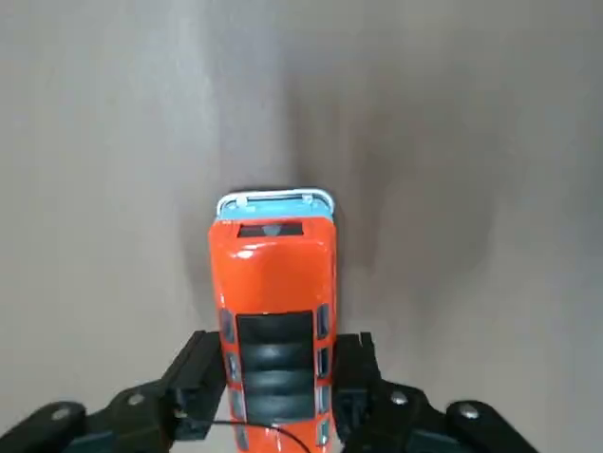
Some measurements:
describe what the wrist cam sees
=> An orange toy vehicle with a light blue end and a dark panel on top sits between two black gripper fingers. The background is a plain, blurry greyish surface with soft shadows, and a thin dark cable crosses near the bottom.
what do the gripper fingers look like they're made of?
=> Black plastic, with metal screws
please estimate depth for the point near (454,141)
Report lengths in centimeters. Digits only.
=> 15.7
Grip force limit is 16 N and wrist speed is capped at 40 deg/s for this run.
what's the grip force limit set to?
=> 16 N
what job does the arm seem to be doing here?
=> It seems to be gripping a toy vehicle to pick it up or set it down.
